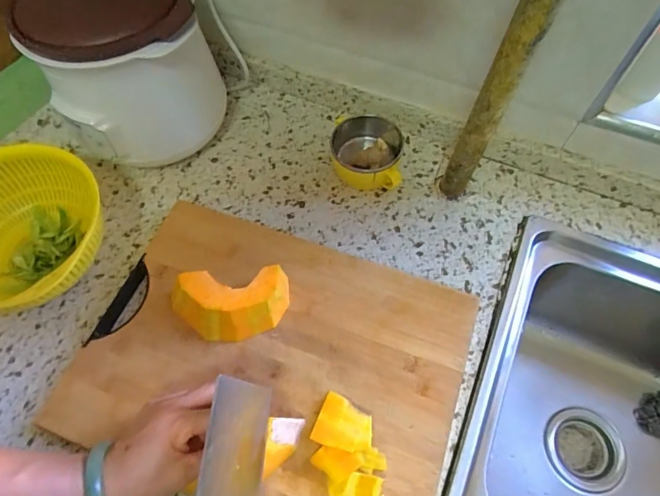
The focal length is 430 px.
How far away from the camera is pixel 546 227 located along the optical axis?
557mm

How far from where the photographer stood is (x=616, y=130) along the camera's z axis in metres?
0.524

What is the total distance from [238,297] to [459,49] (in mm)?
408

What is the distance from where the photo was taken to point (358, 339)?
0.474 meters

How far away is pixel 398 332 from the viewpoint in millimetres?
476

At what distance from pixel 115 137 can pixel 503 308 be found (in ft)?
1.690

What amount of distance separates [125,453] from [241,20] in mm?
566

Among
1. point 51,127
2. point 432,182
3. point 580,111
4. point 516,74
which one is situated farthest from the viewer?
point 51,127

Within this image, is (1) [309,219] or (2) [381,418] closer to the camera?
(2) [381,418]

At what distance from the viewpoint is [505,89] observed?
0.423 metres

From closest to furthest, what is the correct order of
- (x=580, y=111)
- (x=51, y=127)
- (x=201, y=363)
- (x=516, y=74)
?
(x=516, y=74) < (x=201, y=363) < (x=580, y=111) < (x=51, y=127)

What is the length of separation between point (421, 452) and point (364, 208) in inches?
11.96

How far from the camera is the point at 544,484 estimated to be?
0.613 metres

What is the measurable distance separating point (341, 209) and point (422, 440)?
298 millimetres

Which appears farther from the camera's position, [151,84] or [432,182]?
[432,182]

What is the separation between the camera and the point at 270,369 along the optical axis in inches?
18.22

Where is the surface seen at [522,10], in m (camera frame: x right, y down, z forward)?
(0.160, -0.197, 0.359)

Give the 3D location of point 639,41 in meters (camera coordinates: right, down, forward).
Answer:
(0.314, -0.208, 0.436)

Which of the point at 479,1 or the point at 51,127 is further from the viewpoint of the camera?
the point at 51,127

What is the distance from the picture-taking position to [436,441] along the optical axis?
0.427 m

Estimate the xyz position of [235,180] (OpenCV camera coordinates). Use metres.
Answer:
(-0.134, -0.096, 0.609)

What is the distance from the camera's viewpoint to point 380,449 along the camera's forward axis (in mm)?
422

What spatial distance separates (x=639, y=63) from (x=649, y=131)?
0.275 ft
